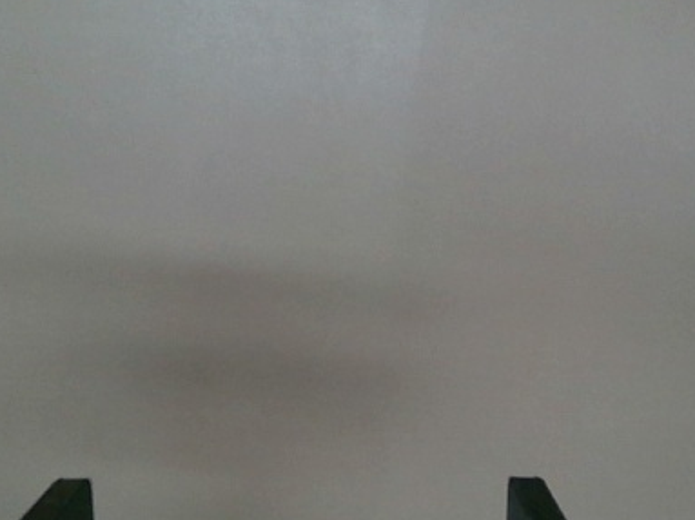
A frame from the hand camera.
* **the spot at pixel [685, 236] depth value:** 26.2 inches
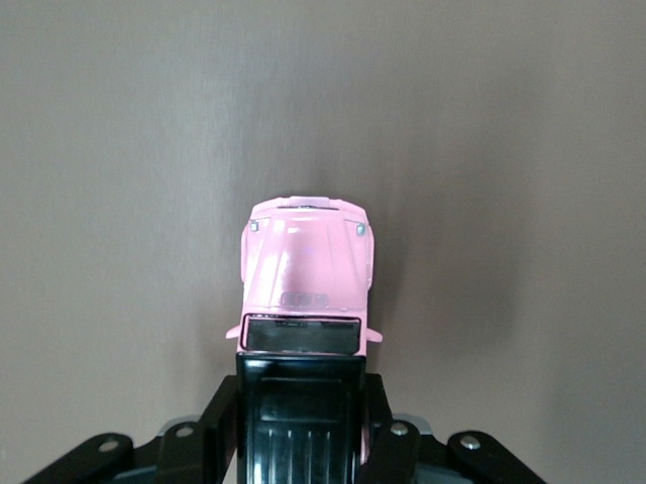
* **the spot at pixel [146, 262] depth value:** 6.6 inches
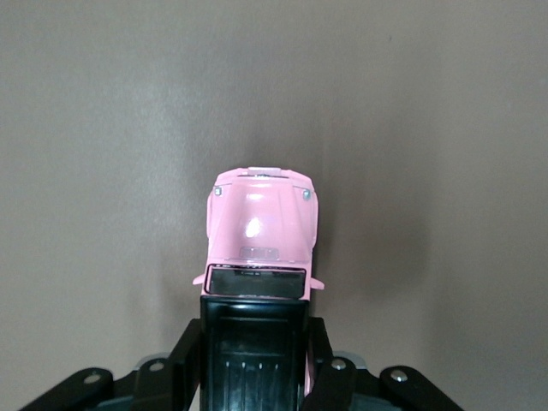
* **the spot at pixel [249, 163] depth value:** 6.8 inches
